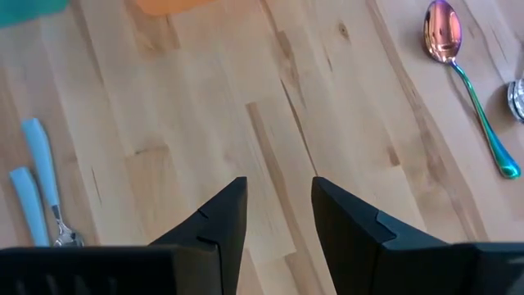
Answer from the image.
[INFO] the spoon at <443, 29> left-right offset from the fingertips: 18 centimeters to the right
[INFO] forward gap from the fingertips along the approach axis to the spoon at <443, 29>: 20 centimeters
[INFO] Wrist image vertical direction from the gripper's centerline for the spoon at <443, 29>: up
